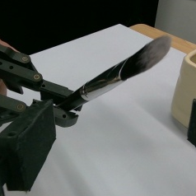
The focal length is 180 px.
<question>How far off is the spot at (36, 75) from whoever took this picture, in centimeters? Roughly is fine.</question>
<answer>17 centimeters.</answer>
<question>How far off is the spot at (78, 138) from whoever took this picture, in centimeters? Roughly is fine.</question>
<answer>27 centimeters.</answer>
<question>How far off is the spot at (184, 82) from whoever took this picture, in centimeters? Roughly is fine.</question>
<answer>23 centimeters.</answer>
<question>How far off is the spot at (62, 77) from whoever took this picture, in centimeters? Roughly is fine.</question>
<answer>39 centimeters.</answer>
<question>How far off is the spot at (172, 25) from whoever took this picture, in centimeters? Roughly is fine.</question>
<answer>154 centimeters.</answer>
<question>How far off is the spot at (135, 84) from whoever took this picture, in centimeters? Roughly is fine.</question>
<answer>36 centimeters.</answer>
